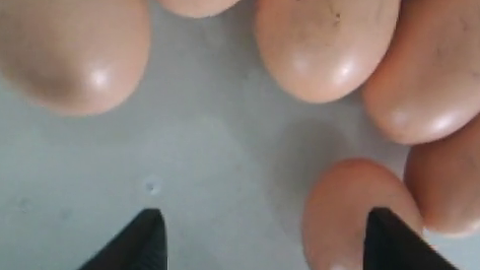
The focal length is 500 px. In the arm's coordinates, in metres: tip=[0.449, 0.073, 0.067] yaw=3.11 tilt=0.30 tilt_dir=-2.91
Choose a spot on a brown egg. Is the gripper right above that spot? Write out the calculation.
Brown egg: pixel (328, 4)
Where the gripper would land: (215, 146)
Offset right in the picture ≈ 0.023 m
Offset up in the picture ≈ 0.054 m
Picture right, in the arm's axes = (cos(yaw), sin(yaw)) = (cos(3.11), sin(3.11)) = (-1.000, 0.032)
Picture up, in the arm's axes = (-sin(yaw), cos(yaw)) = (-0.032, -1.000)
Move = offset right · picture right + offset up · picture up = 0.023 · (-1.000, 0.032) + 0.054 · (-0.032, -1.000) = (-0.025, -0.053) m
Goal = tip + move = (0.449, 0.073) + (-0.025, -0.053) = (0.424, 0.020) m
Length of the move = √((-0.025)² + (-0.053)²) = 0.059 m
Lined up (within 0.02 m)? 0.059 ≥ 0.02, so no
